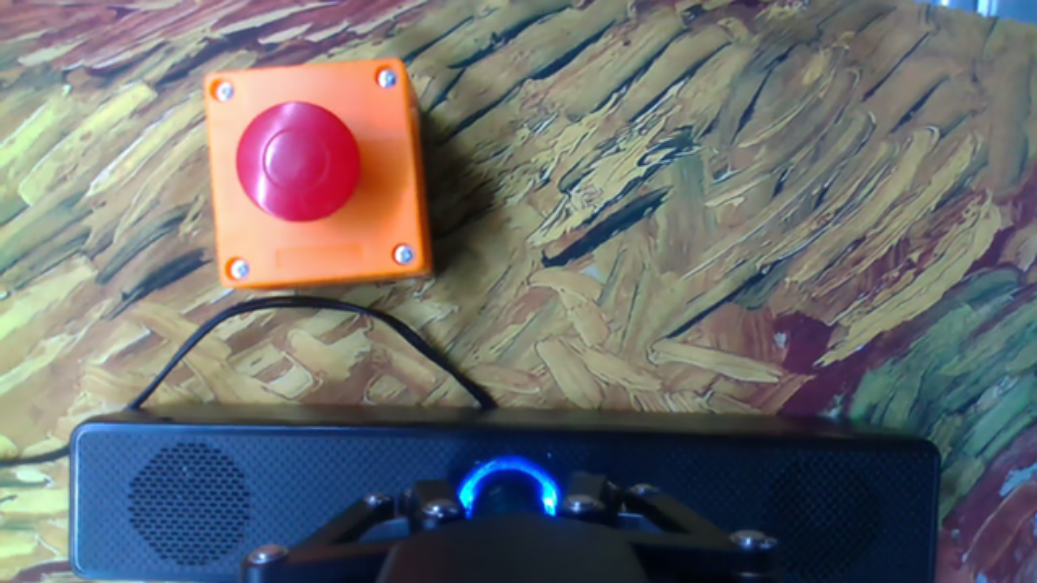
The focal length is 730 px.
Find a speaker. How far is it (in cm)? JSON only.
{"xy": [211, 480], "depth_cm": 26.8}
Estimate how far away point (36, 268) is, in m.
0.32
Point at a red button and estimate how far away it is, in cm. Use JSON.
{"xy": [297, 146], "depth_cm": 23.8}
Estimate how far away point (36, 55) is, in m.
0.32
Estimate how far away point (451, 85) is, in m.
0.33
